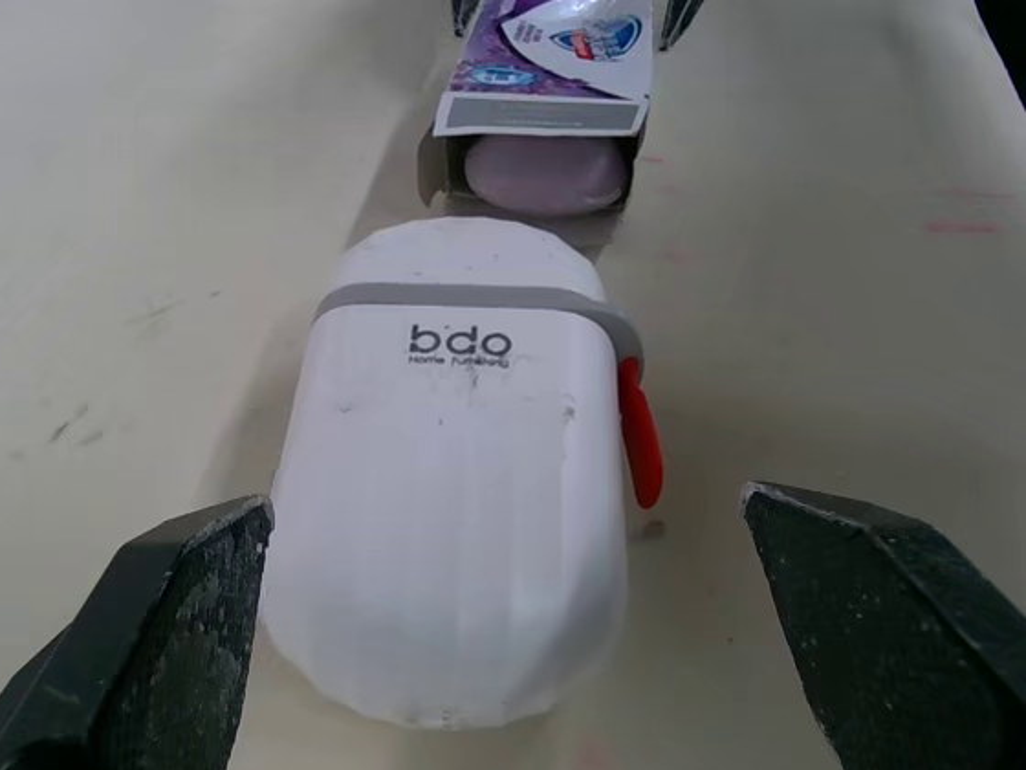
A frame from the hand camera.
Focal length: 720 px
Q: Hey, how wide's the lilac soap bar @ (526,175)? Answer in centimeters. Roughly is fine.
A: Just about 2 cm.
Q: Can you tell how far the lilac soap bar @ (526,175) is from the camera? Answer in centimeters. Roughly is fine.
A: 21 cm.
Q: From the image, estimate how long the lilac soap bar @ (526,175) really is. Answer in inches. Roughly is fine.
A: Roughly 2 in at its longest.
